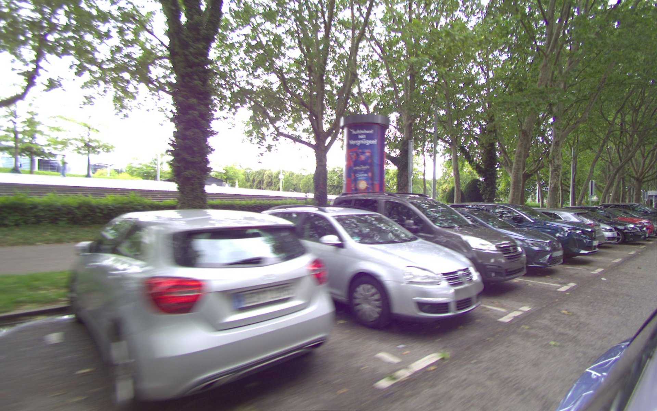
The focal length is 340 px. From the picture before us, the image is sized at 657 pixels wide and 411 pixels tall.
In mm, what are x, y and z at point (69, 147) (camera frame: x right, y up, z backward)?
(-29182, 6008, -38924)

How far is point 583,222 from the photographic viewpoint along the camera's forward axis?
8943 millimetres

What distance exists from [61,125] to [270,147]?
28.1 m

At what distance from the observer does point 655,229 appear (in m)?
14.9

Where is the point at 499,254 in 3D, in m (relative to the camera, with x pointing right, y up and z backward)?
(2.88, -0.84, -5.59)

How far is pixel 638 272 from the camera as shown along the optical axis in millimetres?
7668

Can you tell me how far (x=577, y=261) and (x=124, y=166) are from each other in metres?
87.4

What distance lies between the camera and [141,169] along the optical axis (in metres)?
73.3

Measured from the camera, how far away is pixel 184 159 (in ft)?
43.5

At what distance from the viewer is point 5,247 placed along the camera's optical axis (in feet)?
29.9

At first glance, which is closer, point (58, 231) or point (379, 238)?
point (379, 238)

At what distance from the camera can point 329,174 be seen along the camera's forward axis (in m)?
18.2

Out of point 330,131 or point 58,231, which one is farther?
point 330,131

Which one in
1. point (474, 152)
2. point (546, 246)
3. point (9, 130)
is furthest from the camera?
point (474, 152)

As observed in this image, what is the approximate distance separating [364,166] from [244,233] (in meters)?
8.05

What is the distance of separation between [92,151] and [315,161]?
30.9 metres

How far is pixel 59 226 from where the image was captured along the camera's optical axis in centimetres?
1167

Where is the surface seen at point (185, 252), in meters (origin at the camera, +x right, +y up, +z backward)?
(-1.89, -0.67, -4.62)

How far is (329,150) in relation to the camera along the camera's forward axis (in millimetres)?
18259

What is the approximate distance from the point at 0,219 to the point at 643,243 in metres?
23.0

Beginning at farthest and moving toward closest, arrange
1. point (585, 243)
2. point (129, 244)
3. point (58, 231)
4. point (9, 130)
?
point (9, 130), point (58, 231), point (585, 243), point (129, 244)

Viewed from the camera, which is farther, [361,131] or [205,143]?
[205,143]

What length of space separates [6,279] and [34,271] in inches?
28.7
